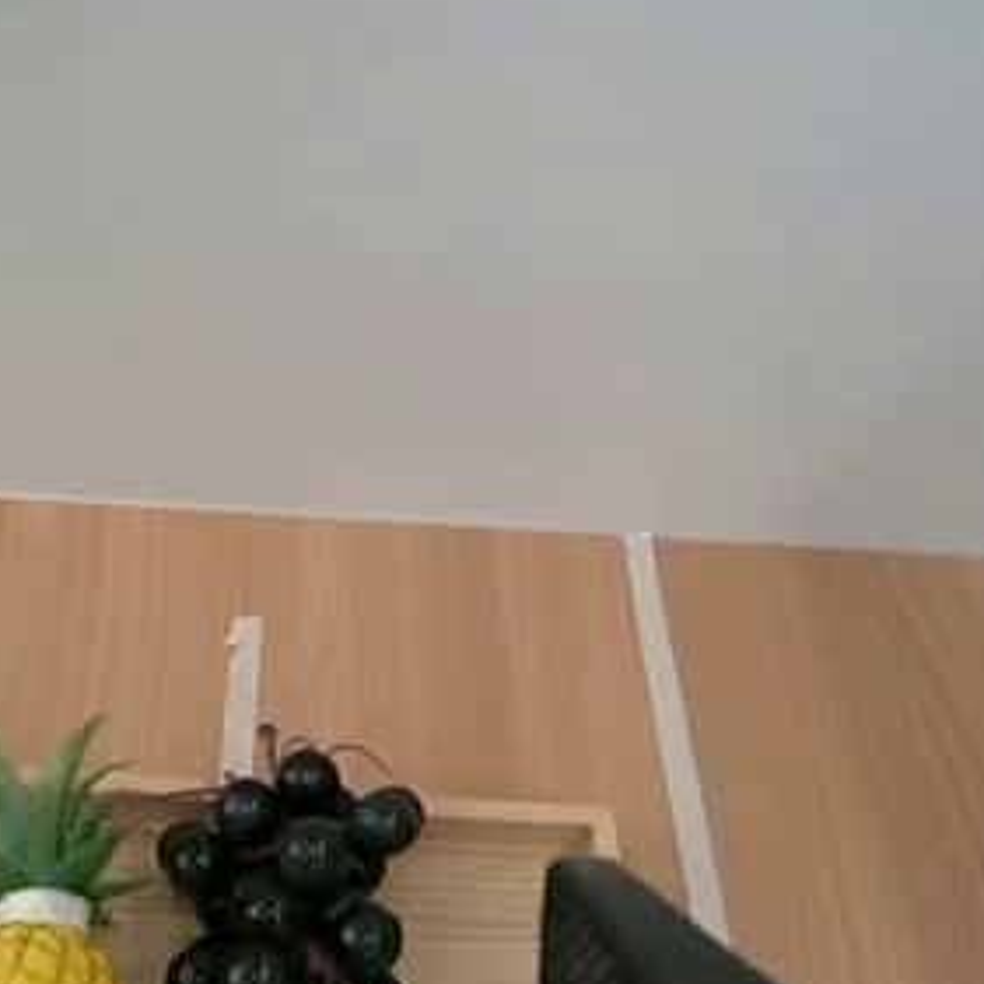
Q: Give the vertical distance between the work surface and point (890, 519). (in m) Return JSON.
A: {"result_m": 0.017}
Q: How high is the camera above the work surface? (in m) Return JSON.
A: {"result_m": 0.420}
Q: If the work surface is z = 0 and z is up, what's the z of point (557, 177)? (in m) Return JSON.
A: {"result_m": 0.170}
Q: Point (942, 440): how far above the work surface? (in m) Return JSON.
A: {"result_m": 0.062}
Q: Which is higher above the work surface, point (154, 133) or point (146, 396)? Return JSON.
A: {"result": "point (154, 133)"}
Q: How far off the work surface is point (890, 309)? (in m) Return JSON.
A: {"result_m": 0.124}
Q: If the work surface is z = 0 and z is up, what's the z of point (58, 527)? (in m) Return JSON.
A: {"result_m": 0.000}
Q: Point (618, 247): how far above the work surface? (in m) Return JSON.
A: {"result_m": 0.143}
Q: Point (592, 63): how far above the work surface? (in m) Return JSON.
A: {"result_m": 0.212}
